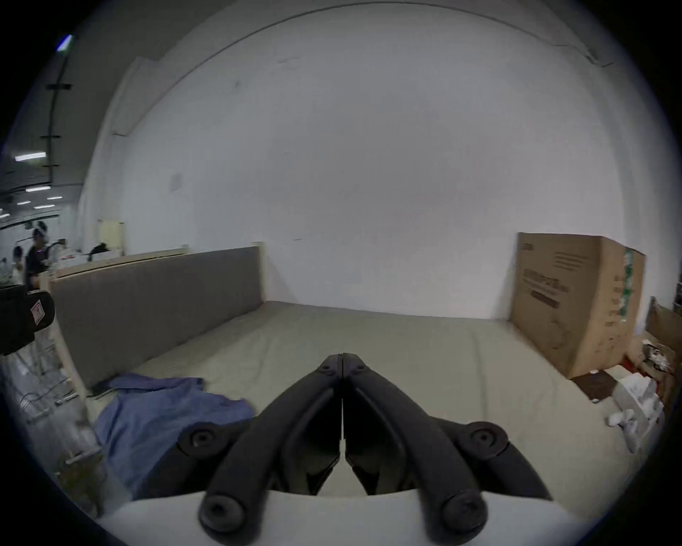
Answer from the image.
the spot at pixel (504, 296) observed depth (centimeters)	88.5
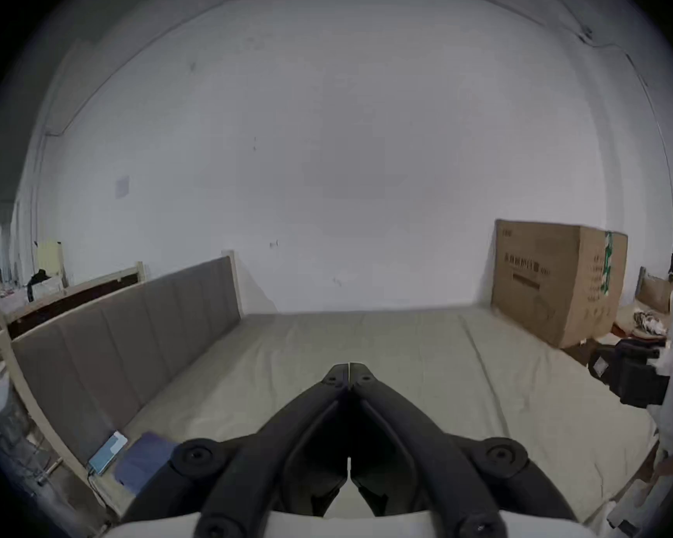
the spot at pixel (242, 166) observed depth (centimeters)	108.4
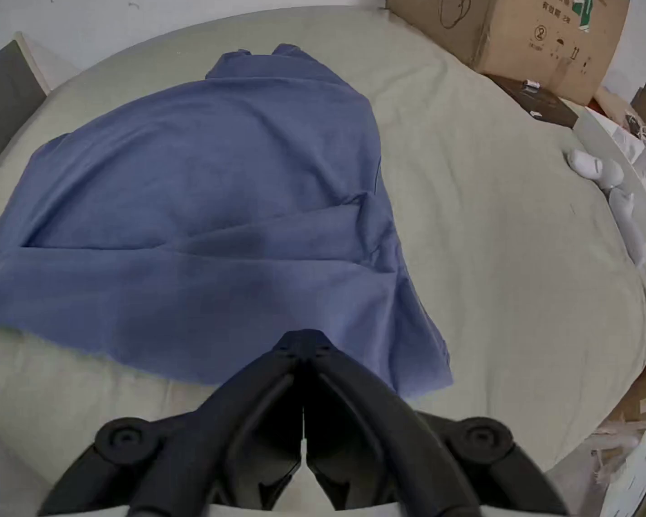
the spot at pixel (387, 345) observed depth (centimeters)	16.0
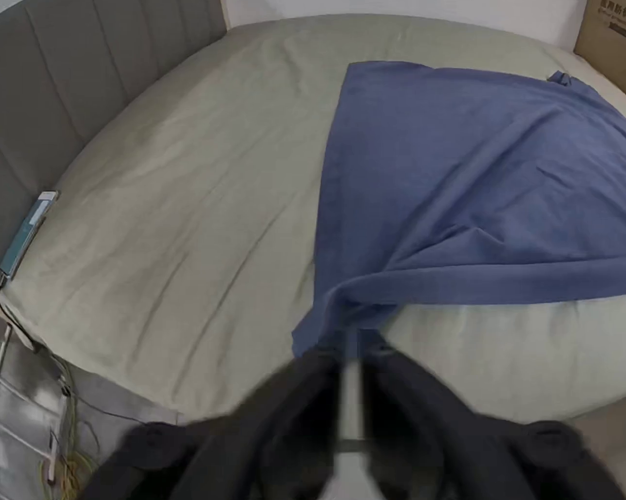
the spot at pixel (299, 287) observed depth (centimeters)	20.5
